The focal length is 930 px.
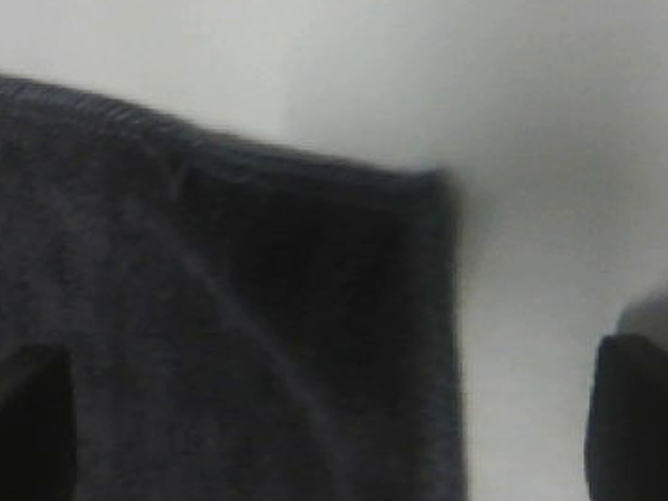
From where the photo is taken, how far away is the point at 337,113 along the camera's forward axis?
134 mm

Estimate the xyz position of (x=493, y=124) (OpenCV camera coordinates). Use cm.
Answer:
(2.1, -1.7, 12.3)

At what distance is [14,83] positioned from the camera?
0.543ft

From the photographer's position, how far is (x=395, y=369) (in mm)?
146

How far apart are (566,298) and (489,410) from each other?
23 mm

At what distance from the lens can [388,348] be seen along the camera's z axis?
14.5cm

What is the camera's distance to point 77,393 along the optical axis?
18.7cm

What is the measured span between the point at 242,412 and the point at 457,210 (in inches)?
2.37

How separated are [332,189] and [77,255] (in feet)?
0.194

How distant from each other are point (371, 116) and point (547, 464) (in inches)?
2.21

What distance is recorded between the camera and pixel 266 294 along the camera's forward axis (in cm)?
15.3

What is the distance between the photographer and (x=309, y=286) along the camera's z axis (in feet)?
0.486

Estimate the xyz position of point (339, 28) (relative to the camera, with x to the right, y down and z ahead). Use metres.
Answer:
(0.001, -0.031, 0.128)

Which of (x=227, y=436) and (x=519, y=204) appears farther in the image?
(x=227, y=436)

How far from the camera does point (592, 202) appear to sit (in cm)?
12.0

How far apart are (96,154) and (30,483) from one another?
0.228ft

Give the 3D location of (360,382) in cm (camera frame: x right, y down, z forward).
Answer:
(0.4, 2.1, 15.1)

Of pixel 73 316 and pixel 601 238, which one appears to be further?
pixel 73 316

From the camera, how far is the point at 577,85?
115 millimetres

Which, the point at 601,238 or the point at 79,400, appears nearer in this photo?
the point at 601,238

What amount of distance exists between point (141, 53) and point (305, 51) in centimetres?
3.1
